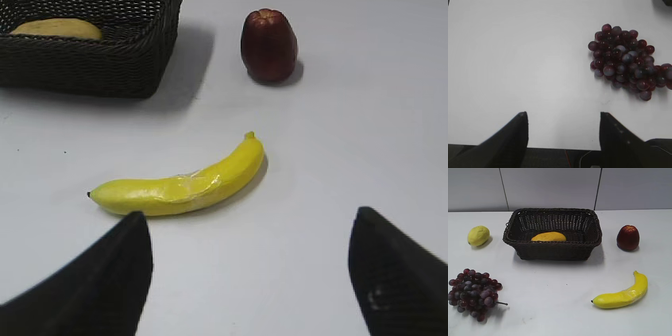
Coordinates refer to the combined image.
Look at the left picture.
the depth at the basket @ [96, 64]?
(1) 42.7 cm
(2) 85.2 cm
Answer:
1
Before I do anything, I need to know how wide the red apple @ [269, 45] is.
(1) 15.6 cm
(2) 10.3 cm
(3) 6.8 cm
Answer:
3
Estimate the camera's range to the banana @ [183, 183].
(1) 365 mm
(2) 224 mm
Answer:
1
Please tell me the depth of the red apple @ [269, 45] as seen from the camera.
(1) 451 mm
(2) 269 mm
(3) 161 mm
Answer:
1
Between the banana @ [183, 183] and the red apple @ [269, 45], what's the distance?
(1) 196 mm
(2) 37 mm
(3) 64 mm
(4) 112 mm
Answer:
1
